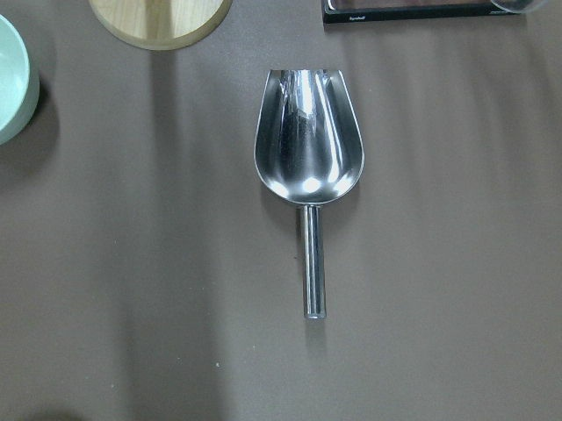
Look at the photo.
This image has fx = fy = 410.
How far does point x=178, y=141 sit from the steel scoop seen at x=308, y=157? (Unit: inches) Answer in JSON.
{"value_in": 5.1}
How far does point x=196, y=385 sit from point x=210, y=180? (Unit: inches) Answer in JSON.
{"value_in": 7.6}
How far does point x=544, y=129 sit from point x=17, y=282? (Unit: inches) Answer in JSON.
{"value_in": 21.1}
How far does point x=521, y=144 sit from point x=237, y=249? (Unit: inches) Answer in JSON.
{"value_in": 11.9}
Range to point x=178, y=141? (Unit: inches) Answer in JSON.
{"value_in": 15.6}
